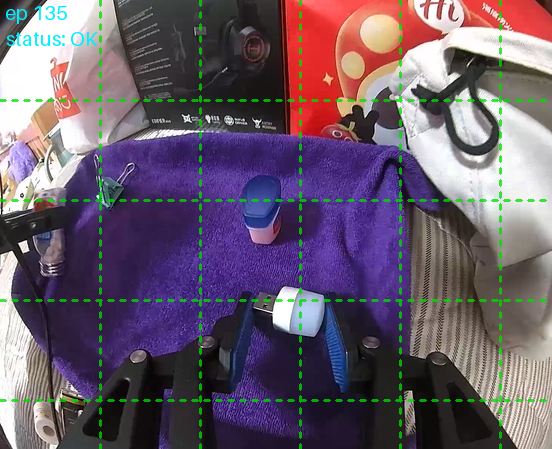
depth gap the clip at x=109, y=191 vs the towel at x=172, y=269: 3.5cm
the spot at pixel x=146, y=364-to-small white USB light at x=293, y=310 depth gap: 4.4cm
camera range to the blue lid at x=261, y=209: 12.5cm
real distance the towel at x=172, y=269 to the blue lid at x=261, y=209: 7.6cm
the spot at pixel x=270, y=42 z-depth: 14.6cm
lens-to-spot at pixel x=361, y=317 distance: 11.4cm
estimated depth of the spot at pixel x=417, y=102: 9.1cm
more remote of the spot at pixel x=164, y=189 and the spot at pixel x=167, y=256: the spot at pixel x=164, y=189
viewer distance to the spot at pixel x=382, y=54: 10.5cm
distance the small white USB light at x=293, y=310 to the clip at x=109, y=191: 20.1cm
